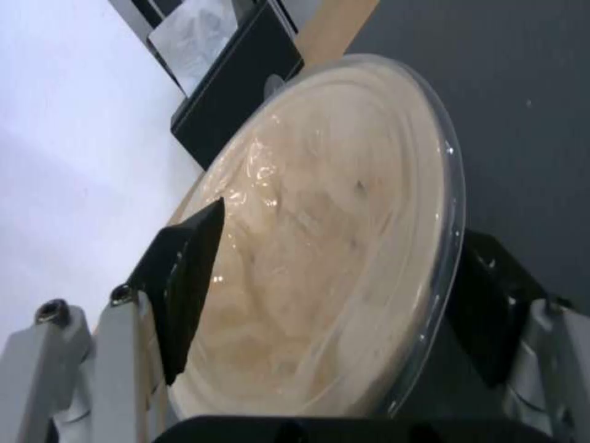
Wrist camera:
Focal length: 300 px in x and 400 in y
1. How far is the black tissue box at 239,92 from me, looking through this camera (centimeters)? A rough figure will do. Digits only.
42
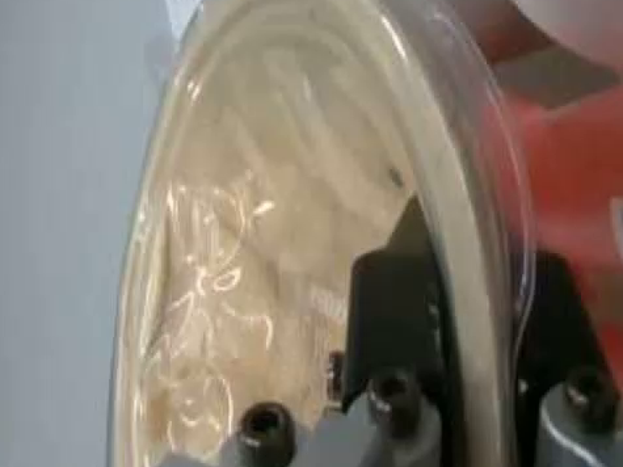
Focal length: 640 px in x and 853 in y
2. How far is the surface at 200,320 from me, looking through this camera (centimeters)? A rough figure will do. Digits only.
20
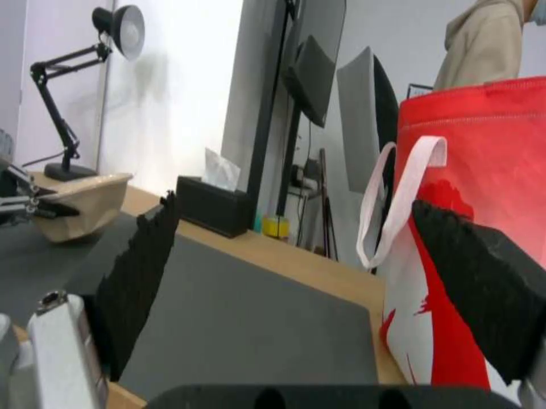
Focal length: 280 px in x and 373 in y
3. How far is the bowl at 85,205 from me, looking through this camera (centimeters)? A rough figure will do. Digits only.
50
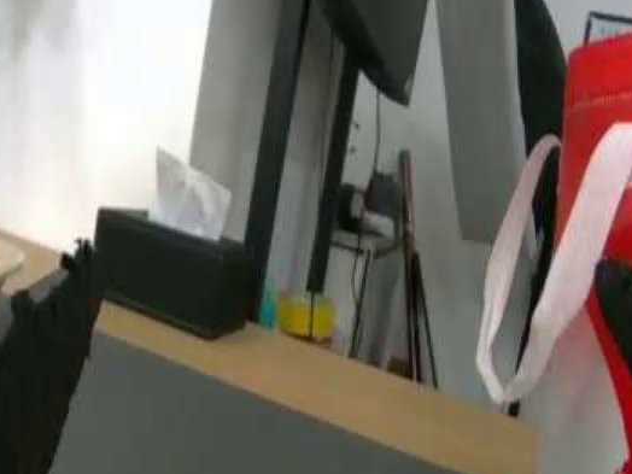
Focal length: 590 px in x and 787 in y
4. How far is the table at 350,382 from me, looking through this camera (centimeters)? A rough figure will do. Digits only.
80
